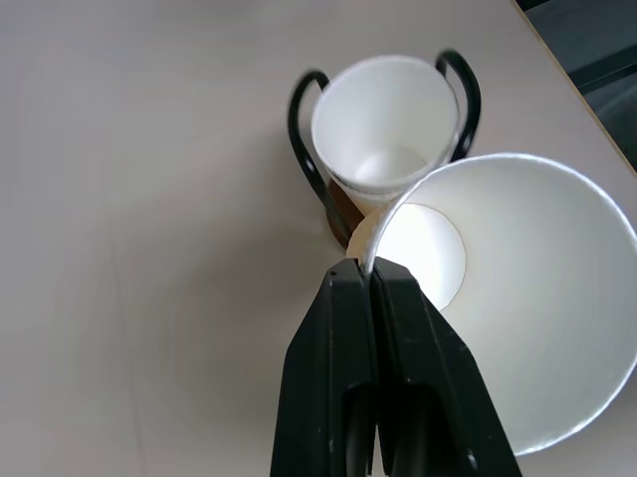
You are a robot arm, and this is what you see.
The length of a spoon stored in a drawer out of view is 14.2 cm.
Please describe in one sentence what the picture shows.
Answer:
A black gripper grasps the rim of a white-lined cup above a pale surface, beside a second white cup in a holder with black curved pieces on either side.
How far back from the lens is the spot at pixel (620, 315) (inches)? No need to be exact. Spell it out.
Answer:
Four inches
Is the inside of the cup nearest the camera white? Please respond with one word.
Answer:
Yes
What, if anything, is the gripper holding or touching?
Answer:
The gripper is holding a cup by its rim.
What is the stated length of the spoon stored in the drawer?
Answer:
The stated length of the spoon is 14.2 cm.
